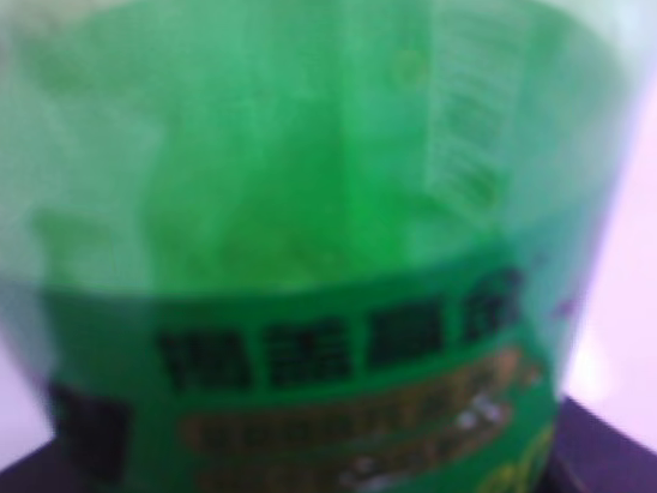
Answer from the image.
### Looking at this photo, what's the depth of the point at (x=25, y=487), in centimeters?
~6.8 cm

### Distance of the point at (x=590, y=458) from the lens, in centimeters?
~7.1 cm

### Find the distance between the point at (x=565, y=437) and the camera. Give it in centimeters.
~7.6 cm

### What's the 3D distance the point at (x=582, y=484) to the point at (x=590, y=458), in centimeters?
~0.7 cm

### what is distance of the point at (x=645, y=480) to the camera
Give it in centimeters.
~6.6 cm

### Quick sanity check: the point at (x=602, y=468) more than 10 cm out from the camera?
No

